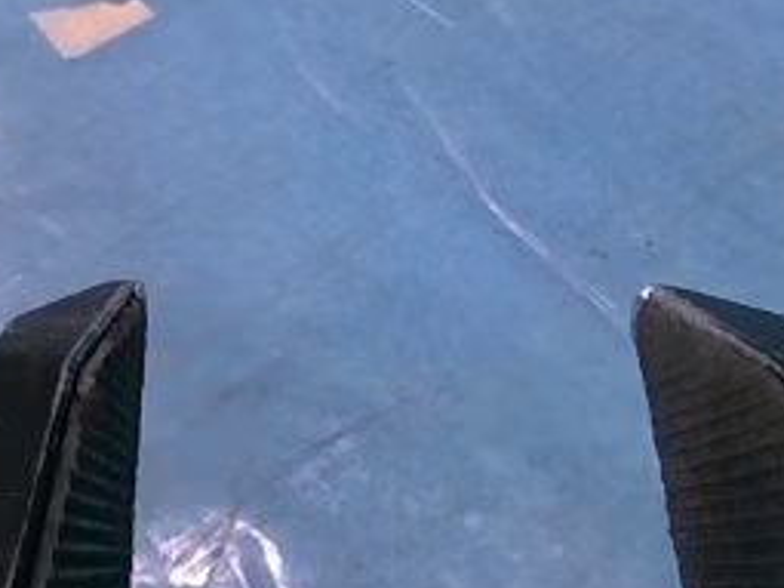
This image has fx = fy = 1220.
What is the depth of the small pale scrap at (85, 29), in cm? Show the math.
True size ≈ 2.7 cm
Edges: (47, 36), (153, 17)
Apparent size = √((153 - 47)² + (36 - 17)²) = 108 px
Distance = focal length · true size / apparent size = 1220 · 2.7 / 108 = 30.5 cm
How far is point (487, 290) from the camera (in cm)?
20.4
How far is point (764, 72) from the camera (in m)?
0.222
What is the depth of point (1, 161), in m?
0.267
